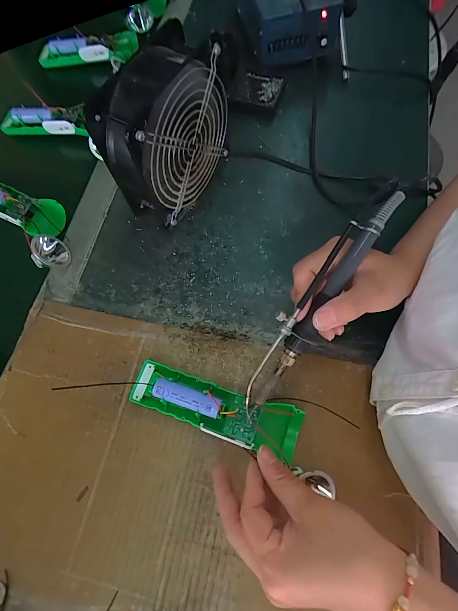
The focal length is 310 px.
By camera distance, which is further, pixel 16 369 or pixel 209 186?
pixel 209 186

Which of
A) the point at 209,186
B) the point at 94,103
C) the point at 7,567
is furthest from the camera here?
the point at 94,103

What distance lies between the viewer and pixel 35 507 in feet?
0.91

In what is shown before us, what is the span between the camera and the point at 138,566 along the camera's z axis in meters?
0.26

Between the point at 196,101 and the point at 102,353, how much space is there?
0.26 meters

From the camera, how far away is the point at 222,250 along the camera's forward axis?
37.0 cm

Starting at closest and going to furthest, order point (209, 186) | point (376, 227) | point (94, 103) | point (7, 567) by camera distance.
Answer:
1. point (376, 227)
2. point (7, 567)
3. point (209, 186)
4. point (94, 103)

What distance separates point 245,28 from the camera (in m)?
0.38

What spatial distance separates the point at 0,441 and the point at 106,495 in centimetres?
11.4

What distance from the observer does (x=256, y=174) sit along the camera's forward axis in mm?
398

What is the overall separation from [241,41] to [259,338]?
1.168 feet

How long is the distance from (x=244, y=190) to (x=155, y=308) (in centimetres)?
18.5

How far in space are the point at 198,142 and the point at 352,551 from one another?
360 millimetres

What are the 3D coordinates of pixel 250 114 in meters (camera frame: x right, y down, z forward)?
(0.028, -0.247, 0.406)

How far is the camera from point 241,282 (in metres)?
0.36

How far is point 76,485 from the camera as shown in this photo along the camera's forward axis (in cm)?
28.4

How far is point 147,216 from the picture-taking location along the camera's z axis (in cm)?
37.4

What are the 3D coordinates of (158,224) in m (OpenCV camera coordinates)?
(-0.085, -0.097, 0.374)

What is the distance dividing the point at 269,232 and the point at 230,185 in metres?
0.08

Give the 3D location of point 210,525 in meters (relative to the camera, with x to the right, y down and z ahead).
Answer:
(-0.017, 0.193, 0.272)

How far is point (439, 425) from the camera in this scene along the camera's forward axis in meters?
0.21

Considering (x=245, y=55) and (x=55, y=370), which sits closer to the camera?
(x=55, y=370)

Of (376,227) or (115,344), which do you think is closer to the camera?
(376,227)
